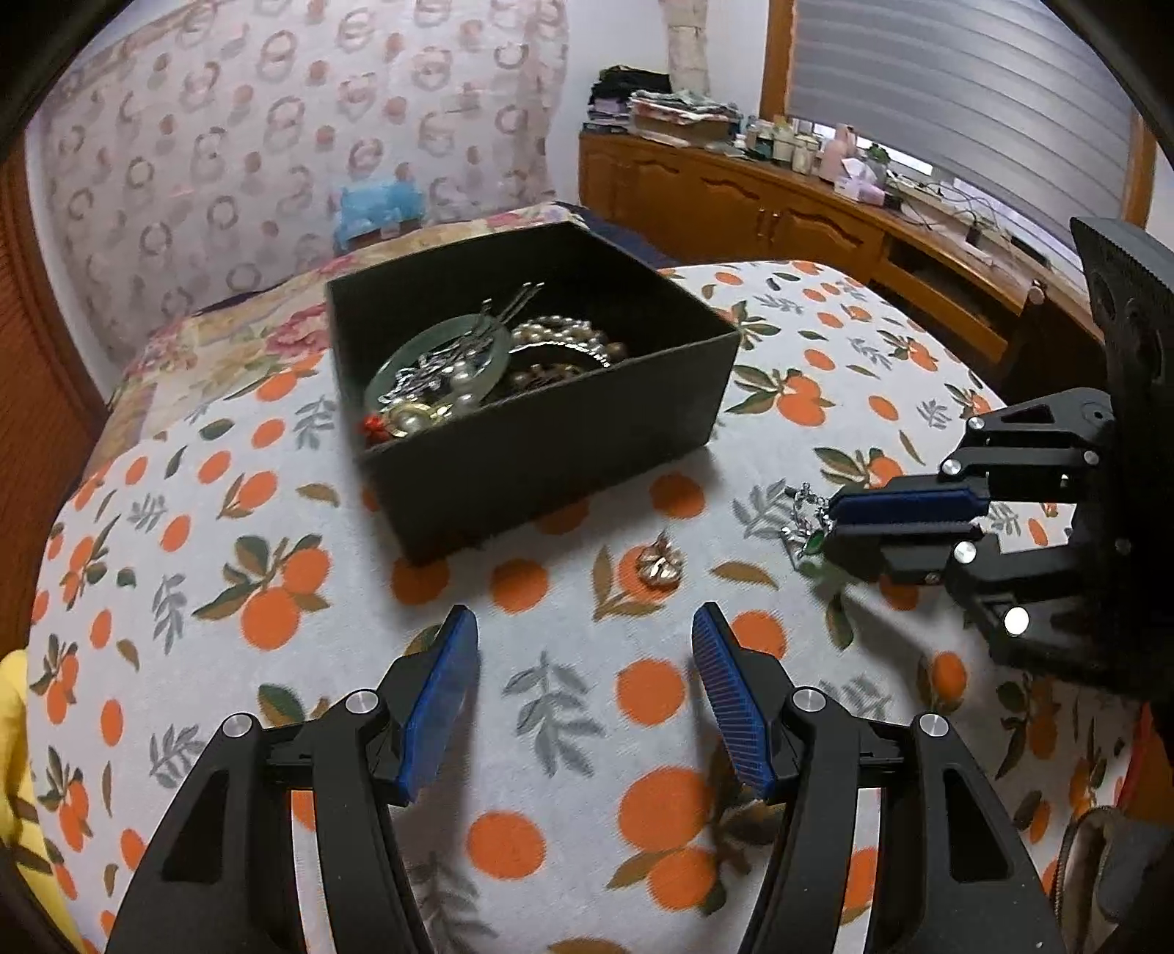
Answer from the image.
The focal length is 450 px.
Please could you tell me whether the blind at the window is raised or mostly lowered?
Mostly lowered
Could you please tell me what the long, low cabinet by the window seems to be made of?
Brown wood
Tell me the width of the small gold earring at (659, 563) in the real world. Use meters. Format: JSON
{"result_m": 0.016}
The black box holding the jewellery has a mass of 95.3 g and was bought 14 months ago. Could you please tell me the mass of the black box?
95.3 g
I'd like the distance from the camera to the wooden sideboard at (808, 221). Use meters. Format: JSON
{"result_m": 1.041}
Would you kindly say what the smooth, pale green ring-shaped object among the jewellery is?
A bangle
